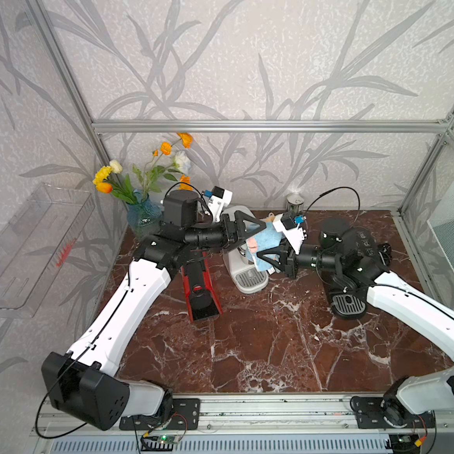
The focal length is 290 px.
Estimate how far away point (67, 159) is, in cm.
87.5
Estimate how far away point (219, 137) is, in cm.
101.8
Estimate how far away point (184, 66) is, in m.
0.843
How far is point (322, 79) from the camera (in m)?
0.872
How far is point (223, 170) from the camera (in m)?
1.131
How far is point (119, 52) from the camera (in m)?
0.809
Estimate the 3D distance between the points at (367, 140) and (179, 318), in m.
0.899
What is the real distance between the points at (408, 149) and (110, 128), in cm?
105.6
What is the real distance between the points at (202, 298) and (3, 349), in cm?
45.7
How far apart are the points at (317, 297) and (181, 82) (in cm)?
81.1
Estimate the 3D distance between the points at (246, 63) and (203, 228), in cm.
54.6
